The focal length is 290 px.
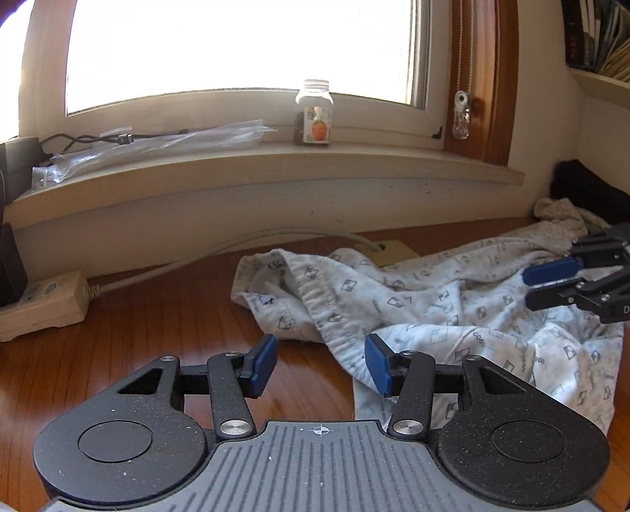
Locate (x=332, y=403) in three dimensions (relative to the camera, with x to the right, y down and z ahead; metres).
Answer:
(0.006, 0.080, 0.161)

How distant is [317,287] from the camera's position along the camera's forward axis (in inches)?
8.79

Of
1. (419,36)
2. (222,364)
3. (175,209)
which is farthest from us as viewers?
(419,36)

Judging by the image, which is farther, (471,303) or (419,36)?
(419,36)

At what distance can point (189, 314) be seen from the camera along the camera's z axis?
219 mm

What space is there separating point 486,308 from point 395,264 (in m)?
0.12

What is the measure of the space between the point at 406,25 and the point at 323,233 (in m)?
0.43

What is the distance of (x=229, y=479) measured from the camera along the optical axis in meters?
0.04

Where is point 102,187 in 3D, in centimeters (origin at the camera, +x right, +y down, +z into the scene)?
(-18.5, -6.8, 19.1)

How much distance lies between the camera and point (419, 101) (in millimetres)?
458

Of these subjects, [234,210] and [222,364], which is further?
[234,210]

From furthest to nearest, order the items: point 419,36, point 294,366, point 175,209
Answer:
point 419,36
point 175,209
point 294,366

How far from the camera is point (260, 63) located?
33.7 cm

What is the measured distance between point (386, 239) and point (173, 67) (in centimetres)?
36.7

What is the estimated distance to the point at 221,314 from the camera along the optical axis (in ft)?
0.74

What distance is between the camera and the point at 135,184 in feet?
0.68

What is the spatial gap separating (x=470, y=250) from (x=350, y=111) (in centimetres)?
26.8

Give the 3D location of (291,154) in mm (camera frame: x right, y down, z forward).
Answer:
(-29, -105, 262)

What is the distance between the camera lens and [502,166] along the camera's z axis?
0.45m

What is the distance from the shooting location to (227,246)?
12.21 inches

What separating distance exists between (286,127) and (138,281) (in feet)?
0.89

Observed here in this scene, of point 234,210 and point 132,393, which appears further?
point 234,210

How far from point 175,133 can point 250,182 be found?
155mm
